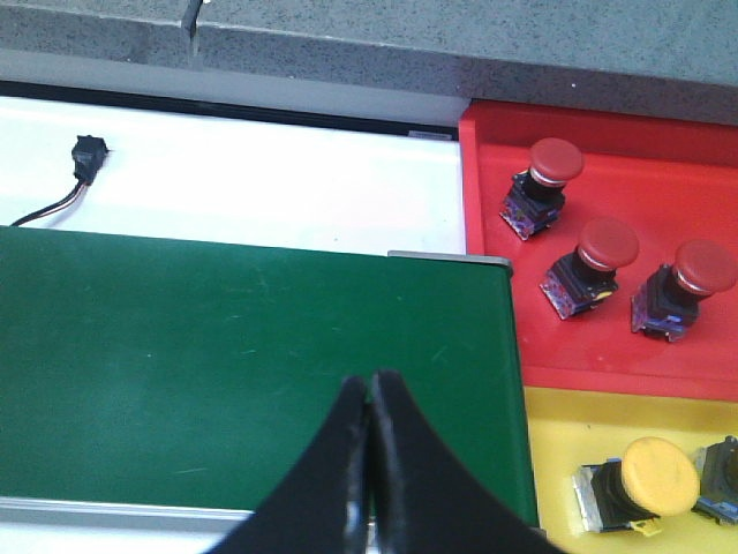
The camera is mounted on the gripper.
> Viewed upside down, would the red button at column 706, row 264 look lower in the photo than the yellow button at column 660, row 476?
Yes
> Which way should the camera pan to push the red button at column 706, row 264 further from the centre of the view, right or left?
Left
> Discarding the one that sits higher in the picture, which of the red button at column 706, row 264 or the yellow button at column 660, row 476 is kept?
The yellow button
